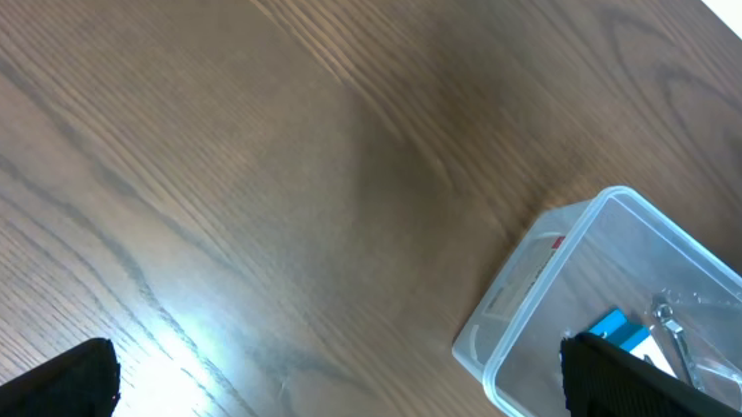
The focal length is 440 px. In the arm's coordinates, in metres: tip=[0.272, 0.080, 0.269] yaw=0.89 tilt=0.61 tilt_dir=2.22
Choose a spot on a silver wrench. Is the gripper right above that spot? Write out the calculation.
Silver wrench: pixel (662, 310)
Where the gripper would land: (297, 283)
Gap right in the picture: about 0.352 m
Gap up in the picture: about -0.025 m
Picture right, in the arm's axes = (cos(yaw), sin(yaw)) = (cos(0.89), sin(0.89)) = (0.629, 0.777)
Picture up, in the arm's axes = (-sin(yaw), cos(yaw)) = (-0.777, 0.629)
Move = gap right * picture right + gap up * picture up = 0.352 * (0.629, 0.777) + (-0.025) * (-0.777, 0.629) = (0.241, 0.258) m
Goal = tip + move = (0.272, 0.080) + (0.241, 0.258) = (0.513, 0.338) m
Length of the move = sqrt(0.241^2 + 0.258^2) = 0.353 m
Lined up (within 0.02 m)? 0.353 >= 0.02, so no
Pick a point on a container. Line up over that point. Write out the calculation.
Container: pixel (606, 255)
Where the gripper would land: (297, 283)
Gap right in the picture: about 0.294 m
Gap up in the picture: about 0.027 m
Picture right, in the arm's axes = (cos(yaw), sin(yaw)) = (cos(0.89), sin(0.89)) = (0.629, 0.777)
Picture up, in the arm's axes = (-sin(yaw), cos(yaw)) = (-0.777, 0.629)
Move = gap right * picture right + gap up * picture up = 0.294 * (0.629, 0.777) + 0.027 * (-0.777, 0.629) = (0.164, 0.245) m
Goal = tip + move = (0.272, 0.080) + (0.164, 0.245) = (0.436, 0.325) m
Length of the move = sqrt(0.164^2 + 0.245^2) = 0.295 m
Lined up before the move (within 0.02 m)? 0.295 >= 0.02, so no
